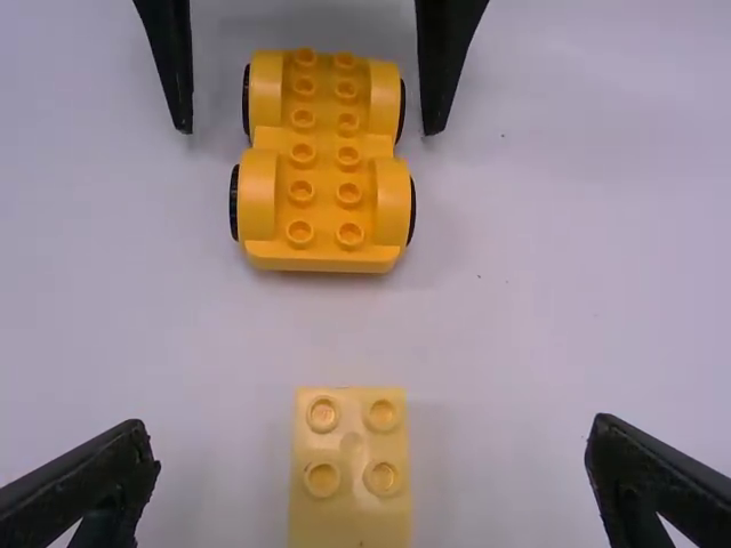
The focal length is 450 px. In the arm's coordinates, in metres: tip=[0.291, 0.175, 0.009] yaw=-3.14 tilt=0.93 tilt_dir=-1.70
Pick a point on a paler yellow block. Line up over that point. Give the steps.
Paler yellow block: at (348, 480)
Where the gripper would land: (354, 455)
Gap right in the image ≈ -0.002 m
Gap up in the image ≈ -0.006 m
Image right, in the arm's axes = (cos(yaw), sin(yaw)) = (cos(-3.14), sin(-3.14)) = (-1.000, -0.002)
Image up, in the arm's axes = (-sin(yaw), cos(yaw)) = (0.002, -1.000)
Move = gap right × image right + gap up × image up = -0.002 × (-1.000, -0.002) + (-0.006) × (0.002, -1.000) = (0.002, 0.006) m
New position = tip + move = (0.291, 0.175) + (0.002, 0.006) = (0.293, 0.181) m
Length of the move = √(0.002² + 0.006²) = 0.006 m
Lined up before moving (within 0.02 m)? 0.006 < 0.02, so yes
